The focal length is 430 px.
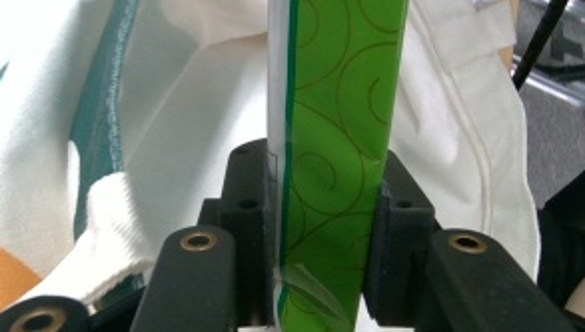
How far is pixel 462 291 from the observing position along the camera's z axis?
67 millimetres

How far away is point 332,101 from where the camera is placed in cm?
8.4

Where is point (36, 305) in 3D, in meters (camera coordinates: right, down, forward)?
(-0.039, 0.021, 0.063)

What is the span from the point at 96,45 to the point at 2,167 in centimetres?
7.6

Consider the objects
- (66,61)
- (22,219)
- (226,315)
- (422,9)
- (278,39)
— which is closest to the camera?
(226,315)

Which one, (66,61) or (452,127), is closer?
(66,61)

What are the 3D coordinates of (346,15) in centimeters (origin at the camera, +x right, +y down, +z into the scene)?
(0.9, -2.6, 7.8)

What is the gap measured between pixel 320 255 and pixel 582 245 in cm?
46.6

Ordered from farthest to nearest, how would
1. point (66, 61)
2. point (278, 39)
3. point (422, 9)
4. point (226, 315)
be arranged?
point (422, 9)
point (66, 61)
point (278, 39)
point (226, 315)

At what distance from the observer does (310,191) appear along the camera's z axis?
3.58 inches

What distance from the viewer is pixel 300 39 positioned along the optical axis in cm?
8.0

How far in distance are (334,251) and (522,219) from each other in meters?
0.175

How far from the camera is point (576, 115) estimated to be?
4.668 ft

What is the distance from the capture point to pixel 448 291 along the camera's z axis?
0.070 metres

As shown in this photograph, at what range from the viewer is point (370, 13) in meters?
0.077

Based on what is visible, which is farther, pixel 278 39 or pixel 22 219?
pixel 22 219

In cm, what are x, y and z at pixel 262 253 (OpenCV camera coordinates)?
(-0.6, 1.7, 8.6)

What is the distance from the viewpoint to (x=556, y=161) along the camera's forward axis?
51.51 inches

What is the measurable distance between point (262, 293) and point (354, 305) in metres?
0.025

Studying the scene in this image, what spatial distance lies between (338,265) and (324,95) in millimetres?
38

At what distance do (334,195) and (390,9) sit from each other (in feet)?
0.121

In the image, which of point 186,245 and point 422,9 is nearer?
point 186,245

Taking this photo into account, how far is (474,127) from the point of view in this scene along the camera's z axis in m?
0.251
